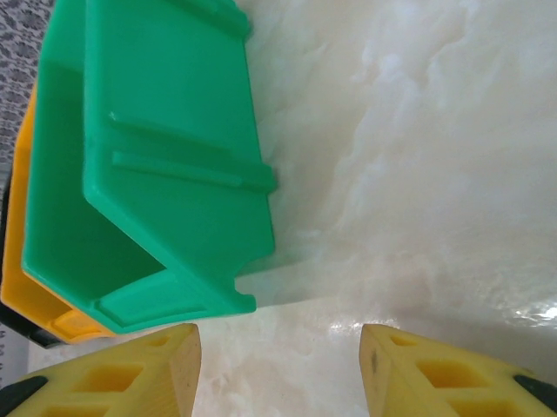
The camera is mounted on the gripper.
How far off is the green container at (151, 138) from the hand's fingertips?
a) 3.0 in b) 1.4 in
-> a
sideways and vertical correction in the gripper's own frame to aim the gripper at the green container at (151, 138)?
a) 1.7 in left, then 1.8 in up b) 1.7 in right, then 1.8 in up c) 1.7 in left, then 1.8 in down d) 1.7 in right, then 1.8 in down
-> a
